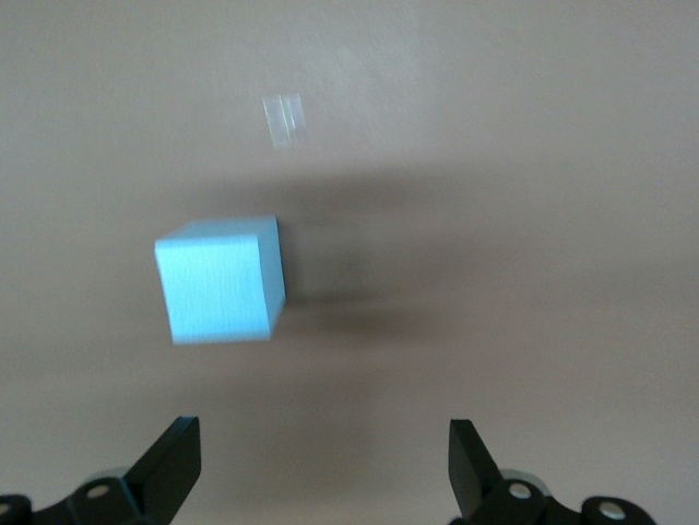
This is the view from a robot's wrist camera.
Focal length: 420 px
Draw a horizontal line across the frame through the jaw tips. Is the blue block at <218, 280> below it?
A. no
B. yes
A. no
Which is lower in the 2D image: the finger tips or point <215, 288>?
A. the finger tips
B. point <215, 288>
A. the finger tips
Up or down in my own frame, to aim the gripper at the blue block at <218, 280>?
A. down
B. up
B. up
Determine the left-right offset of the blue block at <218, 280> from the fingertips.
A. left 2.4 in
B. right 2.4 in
A. left 2.4 in
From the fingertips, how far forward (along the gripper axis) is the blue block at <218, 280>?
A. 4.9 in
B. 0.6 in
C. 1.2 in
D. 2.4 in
D. 2.4 in
